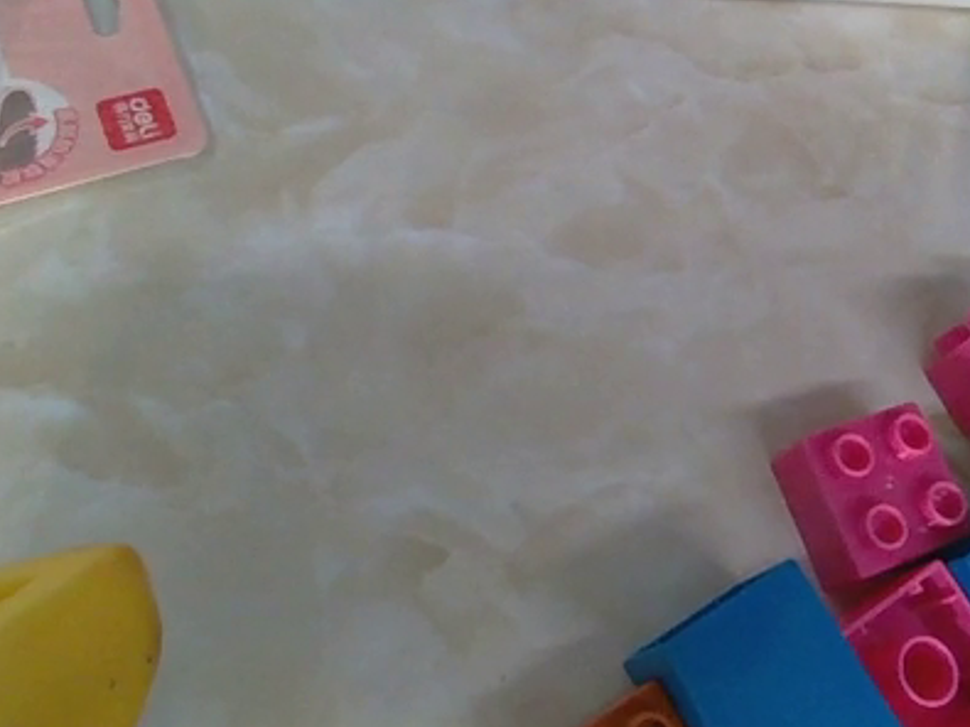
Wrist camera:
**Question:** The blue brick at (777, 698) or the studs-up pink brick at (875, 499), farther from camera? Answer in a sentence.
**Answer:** I'd go with the studs-up pink brick.

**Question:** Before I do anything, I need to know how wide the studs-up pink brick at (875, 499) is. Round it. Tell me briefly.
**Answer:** 0.04 meters

